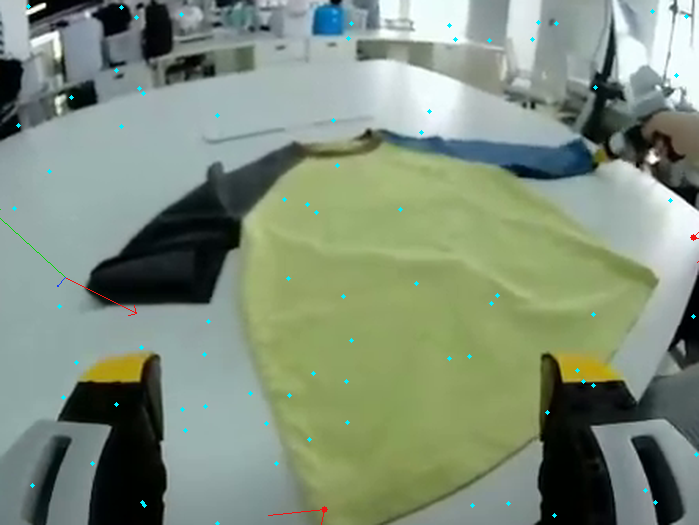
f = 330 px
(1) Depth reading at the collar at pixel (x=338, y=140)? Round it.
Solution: It's roughly 47 cm from the lens.
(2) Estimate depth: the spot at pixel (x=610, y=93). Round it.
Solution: Roughly 57 cm.
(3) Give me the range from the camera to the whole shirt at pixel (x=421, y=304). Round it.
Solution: About 25 cm.
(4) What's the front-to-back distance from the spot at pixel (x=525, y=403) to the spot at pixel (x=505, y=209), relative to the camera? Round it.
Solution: Something like 16 cm.
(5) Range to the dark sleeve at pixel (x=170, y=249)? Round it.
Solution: 26 cm.
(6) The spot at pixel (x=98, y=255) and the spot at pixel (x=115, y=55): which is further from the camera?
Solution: Farther: the spot at pixel (x=115, y=55)
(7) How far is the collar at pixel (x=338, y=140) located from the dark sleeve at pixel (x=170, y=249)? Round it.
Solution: They're about 30 cm apart.
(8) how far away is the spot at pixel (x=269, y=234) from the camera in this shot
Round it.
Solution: It's 31 cm away.
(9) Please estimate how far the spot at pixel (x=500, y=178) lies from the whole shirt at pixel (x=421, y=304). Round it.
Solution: Just about 24 cm.
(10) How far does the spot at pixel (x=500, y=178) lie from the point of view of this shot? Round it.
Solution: Estimated at 39 cm.
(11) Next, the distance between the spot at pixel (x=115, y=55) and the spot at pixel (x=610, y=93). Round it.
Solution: I'd say 260 cm.
